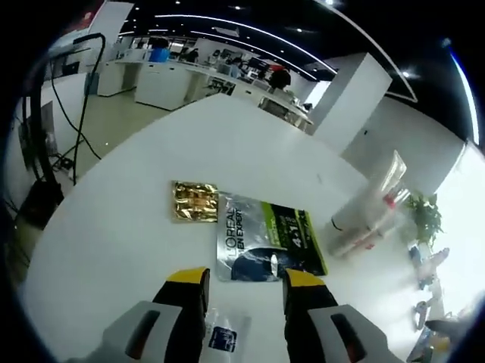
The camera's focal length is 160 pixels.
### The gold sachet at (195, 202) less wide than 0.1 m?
Yes

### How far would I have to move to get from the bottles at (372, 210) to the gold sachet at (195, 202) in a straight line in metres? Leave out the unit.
0.244

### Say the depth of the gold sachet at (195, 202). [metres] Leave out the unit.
0.192

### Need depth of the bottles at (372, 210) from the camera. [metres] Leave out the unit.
0.177

